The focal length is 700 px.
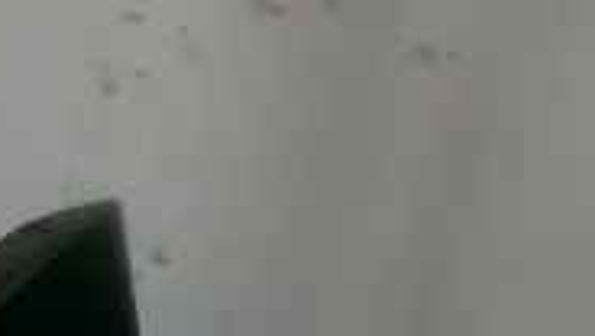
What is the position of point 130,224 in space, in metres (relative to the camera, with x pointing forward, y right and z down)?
(0.317, -0.071, 0.025)

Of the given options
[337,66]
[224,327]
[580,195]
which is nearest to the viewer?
[580,195]

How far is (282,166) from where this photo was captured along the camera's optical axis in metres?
0.30

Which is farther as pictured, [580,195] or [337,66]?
[337,66]

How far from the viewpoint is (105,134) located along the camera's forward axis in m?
0.32

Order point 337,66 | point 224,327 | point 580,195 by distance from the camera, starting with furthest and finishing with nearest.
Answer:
point 224,327 → point 337,66 → point 580,195

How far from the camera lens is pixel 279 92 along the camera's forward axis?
0.29 metres

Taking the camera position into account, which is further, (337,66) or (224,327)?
(224,327)

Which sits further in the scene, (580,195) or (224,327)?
(224,327)

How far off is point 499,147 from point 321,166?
0.07 m

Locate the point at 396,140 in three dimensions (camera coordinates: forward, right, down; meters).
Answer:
(0.282, 0.040, -0.011)

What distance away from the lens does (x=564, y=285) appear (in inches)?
10.51

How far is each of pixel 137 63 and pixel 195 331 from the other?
0.12m

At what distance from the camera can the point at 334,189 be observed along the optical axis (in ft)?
0.95

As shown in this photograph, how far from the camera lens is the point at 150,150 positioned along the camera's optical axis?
31.2 centimetres

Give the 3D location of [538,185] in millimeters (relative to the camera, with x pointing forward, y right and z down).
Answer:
(267, 95, 7)

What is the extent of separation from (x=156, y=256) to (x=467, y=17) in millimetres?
166

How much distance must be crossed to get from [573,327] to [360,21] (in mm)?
150

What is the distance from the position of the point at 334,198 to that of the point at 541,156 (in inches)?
3.35

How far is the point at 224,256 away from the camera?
0.31 meters

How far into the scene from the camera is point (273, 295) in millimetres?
301

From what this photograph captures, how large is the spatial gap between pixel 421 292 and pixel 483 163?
0.192 feet

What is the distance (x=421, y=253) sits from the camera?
0.925 ft
